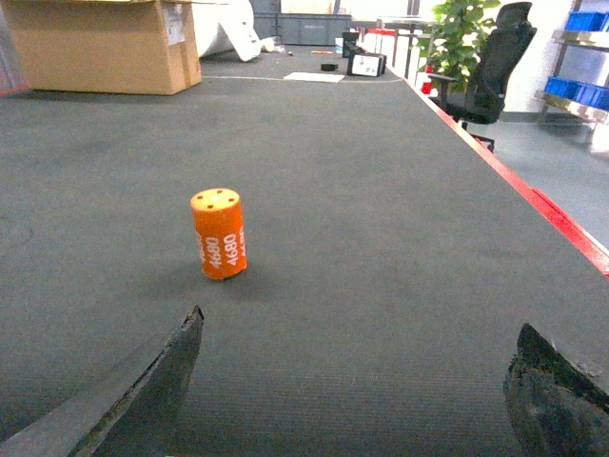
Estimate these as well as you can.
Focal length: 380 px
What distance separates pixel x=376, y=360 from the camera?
30.6 cm
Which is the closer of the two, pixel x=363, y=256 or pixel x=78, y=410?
pixel x=78, y=410
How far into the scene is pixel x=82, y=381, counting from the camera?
28.7 cm
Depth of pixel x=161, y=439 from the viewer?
8.1 cm
